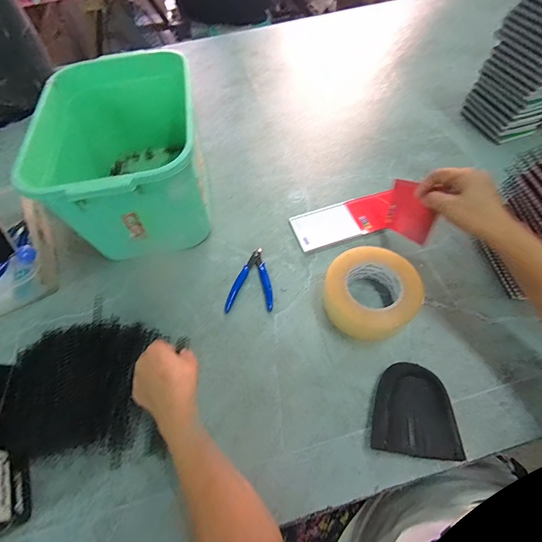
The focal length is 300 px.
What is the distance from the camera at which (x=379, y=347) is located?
1.425 feet

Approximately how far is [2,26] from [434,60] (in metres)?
1.108

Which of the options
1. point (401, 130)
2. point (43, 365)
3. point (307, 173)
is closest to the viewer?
point (43, 365)

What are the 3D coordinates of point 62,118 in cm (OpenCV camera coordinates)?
(-35.8, -26.2, 52.2)

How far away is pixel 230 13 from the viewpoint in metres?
1.995

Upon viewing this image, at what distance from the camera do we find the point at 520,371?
0.411m

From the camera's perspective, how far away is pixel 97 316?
47.3 centimetres

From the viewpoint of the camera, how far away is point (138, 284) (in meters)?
0.509

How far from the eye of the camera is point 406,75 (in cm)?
83.7

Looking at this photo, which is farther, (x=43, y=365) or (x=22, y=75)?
(x=22, y=75)

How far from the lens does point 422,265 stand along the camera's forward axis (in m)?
0.498

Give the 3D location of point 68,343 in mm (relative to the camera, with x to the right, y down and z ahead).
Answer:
(-300, 107, 449)

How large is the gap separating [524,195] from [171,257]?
1.751 ft

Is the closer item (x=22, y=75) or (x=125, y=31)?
(x=22, y=75)

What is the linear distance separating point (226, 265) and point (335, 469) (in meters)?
0.336

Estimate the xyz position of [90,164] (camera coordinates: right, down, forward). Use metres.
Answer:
(-0.376, -0.222, 0.632)

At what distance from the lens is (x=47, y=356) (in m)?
0.442

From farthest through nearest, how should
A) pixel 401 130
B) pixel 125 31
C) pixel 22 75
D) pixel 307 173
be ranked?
pixel 125 31
pixel 22 75
pixel 401 130
pixel 307 173

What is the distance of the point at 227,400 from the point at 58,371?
24.1 cm

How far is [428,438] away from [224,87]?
896mm

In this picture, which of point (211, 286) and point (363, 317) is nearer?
point (363, 317)

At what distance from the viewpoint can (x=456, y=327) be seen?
0.449m

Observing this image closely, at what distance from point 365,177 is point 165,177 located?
401 millimetres
